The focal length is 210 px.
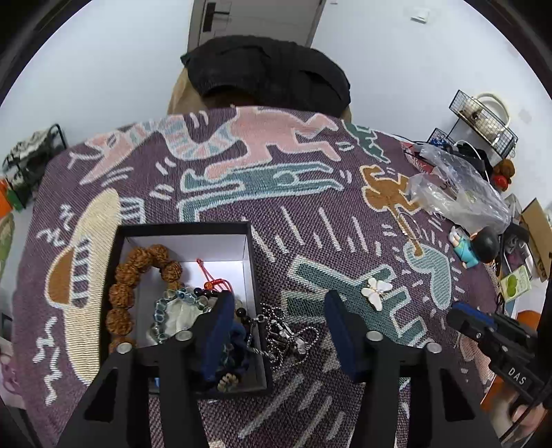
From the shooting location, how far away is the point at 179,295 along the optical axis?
0.454 feet

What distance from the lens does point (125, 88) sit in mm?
608

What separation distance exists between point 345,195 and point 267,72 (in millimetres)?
408

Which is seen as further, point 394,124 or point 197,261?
point 394,124

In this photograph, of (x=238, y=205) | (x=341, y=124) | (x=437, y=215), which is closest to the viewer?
(x=238, y=205)

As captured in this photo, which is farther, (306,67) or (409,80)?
(409,80)

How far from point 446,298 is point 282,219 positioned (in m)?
0.260

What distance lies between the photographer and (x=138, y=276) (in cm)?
12.0

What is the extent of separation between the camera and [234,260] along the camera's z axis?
7.44 inches

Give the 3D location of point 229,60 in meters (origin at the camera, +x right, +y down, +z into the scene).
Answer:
(-0.114, -0.422, 0.358)

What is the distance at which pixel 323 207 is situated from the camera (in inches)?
10.29

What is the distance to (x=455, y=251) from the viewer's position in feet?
0.929

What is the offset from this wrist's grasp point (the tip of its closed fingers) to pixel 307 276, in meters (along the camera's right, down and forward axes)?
(0.029, 0.001, 0.071)

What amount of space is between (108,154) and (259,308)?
1.058 ft

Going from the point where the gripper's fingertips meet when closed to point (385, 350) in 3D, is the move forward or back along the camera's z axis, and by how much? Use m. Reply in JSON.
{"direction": "back", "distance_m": 0.067}

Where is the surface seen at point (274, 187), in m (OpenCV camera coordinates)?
(-0.005, -0.064, 0.260)

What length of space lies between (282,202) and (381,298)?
15.9 centimetres

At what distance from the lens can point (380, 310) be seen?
187 millimetres

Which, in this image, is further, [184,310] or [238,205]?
[238,205]

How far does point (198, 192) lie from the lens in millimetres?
231

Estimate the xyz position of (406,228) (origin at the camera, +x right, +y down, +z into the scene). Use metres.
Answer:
(0.197, -0.017, 0.281)

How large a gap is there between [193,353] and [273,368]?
0.104 meters

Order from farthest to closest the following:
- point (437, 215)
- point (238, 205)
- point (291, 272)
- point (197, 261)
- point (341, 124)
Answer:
1. point (341, 124)
2. point (437, 215)
3. point (238, 205)
4. point (291, 272)
5. point (197, 261)

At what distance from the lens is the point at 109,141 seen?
0.756 ft

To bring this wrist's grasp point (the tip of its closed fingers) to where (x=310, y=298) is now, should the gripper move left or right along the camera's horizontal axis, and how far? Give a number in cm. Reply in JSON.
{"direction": "right", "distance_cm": 3.0}

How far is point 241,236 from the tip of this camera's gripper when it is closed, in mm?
54

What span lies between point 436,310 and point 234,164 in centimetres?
33.6
